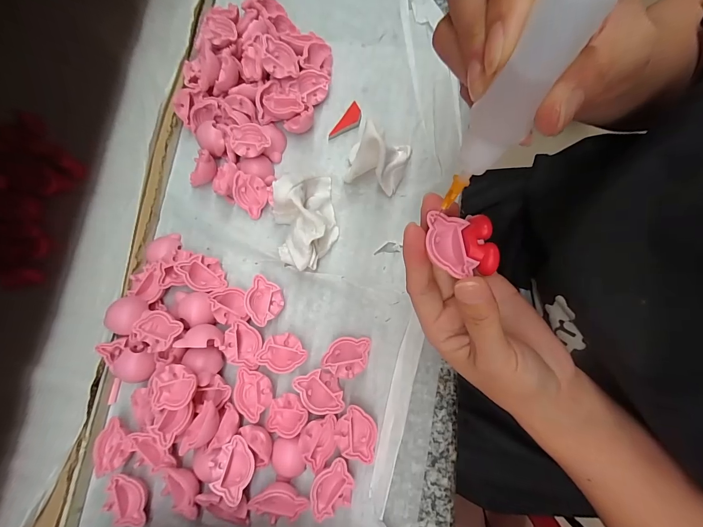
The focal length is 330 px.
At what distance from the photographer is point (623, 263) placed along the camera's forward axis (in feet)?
0.631

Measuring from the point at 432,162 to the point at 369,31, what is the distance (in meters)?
0.149

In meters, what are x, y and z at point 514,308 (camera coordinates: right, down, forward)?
(0.102, 0.028, 0.207)

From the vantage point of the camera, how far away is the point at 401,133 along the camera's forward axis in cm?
28.3

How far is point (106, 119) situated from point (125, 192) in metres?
0.085

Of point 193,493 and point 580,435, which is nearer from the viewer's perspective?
point 580,435

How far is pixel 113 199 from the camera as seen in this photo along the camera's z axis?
0.275 metres

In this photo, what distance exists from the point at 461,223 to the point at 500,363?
7.4cm

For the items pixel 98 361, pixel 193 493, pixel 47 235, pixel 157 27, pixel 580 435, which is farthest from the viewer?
pixel 157 27

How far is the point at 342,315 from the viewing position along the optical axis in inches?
9.97

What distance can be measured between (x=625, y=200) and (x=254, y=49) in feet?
0.986

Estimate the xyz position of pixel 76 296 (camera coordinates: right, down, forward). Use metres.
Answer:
(-0.216, 0.026, 0.261)

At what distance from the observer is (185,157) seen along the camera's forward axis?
0.303 metres

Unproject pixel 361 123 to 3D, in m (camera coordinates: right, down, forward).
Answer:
(0.009, -0.121, 0.287)

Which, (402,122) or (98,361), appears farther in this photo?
(402,122)

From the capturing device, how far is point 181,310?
0.247m

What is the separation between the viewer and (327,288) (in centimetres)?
25.8

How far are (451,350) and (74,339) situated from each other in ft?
0.897

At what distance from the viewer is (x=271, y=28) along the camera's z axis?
11.64 inches

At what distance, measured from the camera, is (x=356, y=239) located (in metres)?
0.267

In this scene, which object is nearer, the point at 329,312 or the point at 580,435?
the point at 580,435

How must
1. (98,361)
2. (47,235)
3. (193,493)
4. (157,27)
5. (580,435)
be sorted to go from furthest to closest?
(157,27), (47,235), (98,361), (193,493), (580,435)

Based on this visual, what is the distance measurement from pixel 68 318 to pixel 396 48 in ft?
1.174
